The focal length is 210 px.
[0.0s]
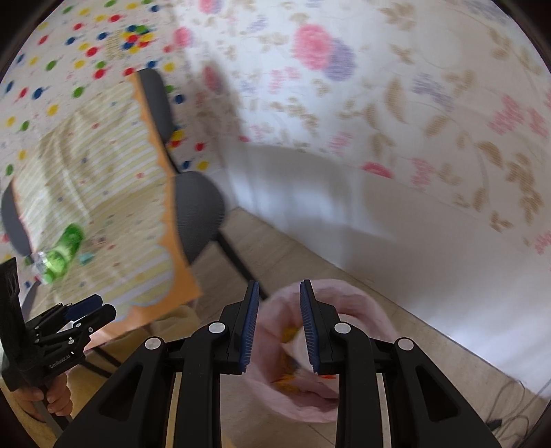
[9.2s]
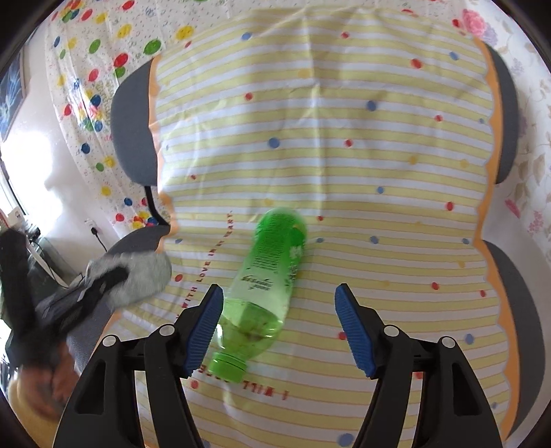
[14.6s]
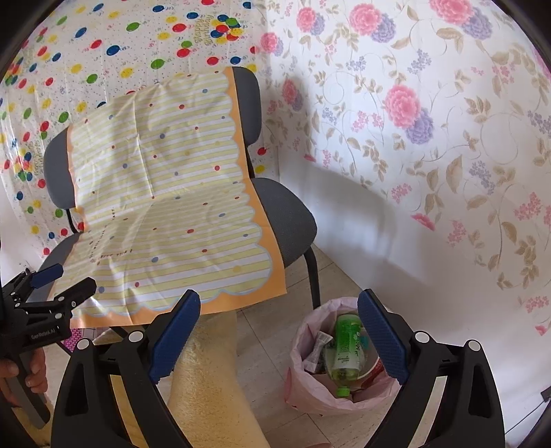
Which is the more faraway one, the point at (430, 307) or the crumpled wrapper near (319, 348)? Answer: The point at (430, 307).
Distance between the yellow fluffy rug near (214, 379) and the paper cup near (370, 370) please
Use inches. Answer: 13.5 inches.
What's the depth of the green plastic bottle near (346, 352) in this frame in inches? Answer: 16.5 inches.
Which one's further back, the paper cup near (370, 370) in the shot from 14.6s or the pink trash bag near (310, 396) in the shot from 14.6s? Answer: The paper cup.
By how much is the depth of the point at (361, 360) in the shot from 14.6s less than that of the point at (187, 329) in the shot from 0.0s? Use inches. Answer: 3.0 inches.
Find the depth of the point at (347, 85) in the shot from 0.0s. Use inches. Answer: 12.4 inches.
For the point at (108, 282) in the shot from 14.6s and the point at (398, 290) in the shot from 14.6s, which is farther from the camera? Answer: The point at (398, 290) in the shot from 14.6s.
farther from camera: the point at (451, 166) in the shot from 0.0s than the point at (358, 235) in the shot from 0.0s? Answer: No.
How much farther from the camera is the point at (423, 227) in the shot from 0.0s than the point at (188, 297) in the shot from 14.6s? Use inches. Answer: 11.0 inches.
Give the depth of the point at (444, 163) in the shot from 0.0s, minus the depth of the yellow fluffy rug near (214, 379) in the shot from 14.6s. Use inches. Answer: -1.6 inches.
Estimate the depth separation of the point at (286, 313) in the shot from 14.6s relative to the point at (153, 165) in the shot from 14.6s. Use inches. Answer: 10.2 inches.
